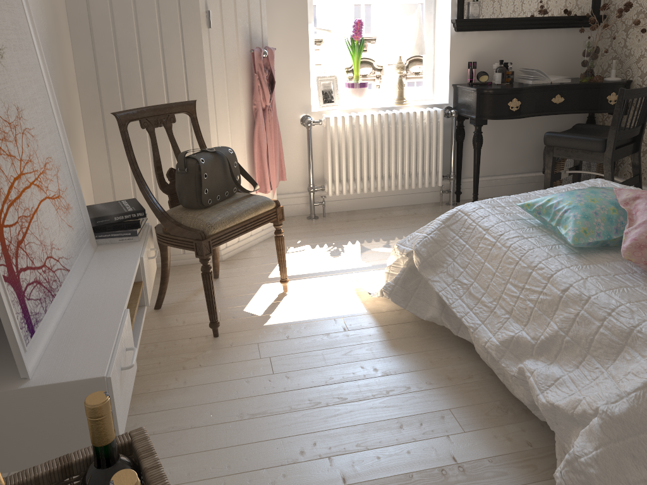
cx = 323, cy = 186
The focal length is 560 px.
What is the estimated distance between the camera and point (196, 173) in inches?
89.6

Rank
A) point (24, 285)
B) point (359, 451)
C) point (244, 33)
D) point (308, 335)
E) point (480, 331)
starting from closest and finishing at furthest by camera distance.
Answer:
point (24, 285)
point (359, 451)
point (480, 331)
point (308, 335)
point (244, 33)

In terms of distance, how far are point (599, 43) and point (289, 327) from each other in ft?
9.13

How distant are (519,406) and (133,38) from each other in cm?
228

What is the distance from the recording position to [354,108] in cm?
368

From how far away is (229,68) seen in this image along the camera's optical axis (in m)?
2.93

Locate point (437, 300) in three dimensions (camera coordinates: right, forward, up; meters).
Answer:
(0.44, 2.14, -0.44)

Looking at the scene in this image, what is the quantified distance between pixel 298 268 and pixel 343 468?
1.41 metres

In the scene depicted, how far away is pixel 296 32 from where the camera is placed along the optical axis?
137 inches

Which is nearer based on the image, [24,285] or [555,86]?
[24,285]

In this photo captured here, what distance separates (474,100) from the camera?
3.49 metres

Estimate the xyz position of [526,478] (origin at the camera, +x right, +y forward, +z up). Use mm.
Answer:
(546, 1503, -787)

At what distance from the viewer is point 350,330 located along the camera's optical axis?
228cm

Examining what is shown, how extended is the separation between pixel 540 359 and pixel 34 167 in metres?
1.52

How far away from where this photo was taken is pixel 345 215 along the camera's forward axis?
373 centimetres

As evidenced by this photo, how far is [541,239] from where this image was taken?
1.83 m

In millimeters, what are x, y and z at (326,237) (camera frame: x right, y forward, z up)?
(21, 3345, -305)

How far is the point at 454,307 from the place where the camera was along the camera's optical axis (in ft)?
6.38

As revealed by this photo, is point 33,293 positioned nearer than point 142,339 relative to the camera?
Yes

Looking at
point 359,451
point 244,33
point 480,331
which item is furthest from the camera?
point 244,33

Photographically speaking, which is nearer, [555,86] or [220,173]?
[220,173]

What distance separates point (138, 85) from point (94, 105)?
0.23m

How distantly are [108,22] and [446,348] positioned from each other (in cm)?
211
